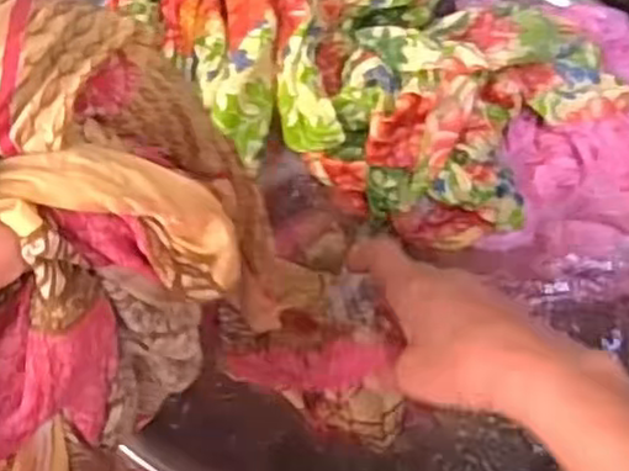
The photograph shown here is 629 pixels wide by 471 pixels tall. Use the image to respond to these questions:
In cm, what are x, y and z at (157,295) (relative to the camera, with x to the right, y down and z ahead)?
(-5.3, 2.0, 28.0)

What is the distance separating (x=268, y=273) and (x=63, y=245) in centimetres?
22.2

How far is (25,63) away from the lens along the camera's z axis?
222mm

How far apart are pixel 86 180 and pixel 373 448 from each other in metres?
0.533

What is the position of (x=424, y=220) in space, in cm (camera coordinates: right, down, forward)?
(9.8, -1.4, 78.0)

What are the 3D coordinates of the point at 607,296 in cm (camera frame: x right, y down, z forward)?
(25.1, 5.3, 76.7)

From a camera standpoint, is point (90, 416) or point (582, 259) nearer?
point (90, 416)

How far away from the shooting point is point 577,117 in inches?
30.93

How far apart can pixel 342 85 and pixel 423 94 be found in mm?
72

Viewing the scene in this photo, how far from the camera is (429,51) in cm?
74.9

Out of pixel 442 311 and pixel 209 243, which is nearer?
pixel 209 243

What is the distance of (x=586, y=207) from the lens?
790 millimetres

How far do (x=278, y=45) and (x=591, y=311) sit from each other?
1.150 feet

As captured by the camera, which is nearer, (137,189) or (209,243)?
(137,189)

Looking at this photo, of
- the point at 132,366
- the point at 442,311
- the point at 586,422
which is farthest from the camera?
the point at 442,311

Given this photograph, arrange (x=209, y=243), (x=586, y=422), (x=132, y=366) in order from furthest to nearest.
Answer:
(x=586, y=422) > (x=132, y=366) > (x=209, y=243)

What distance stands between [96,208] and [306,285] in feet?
1.701

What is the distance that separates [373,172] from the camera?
76.1 cm

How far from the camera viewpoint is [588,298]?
75.7cm

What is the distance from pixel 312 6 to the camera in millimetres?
748

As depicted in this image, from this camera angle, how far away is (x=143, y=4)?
0.781 metres

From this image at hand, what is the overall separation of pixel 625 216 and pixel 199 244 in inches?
24.04

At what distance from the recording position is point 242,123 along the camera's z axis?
72.7 cm
